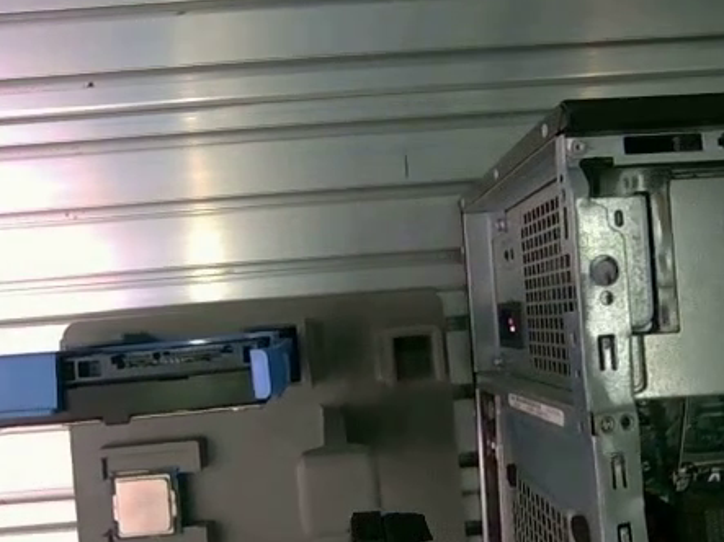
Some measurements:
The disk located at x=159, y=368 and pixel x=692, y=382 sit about 18 cm from each other.
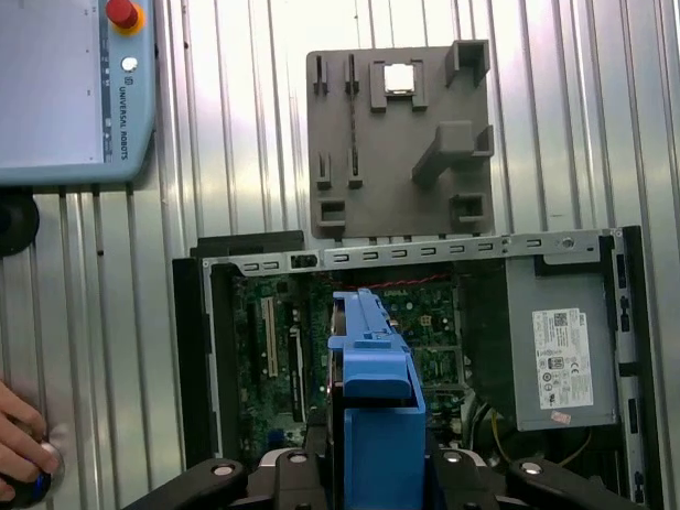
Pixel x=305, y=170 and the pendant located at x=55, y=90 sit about 29 cm from each other.
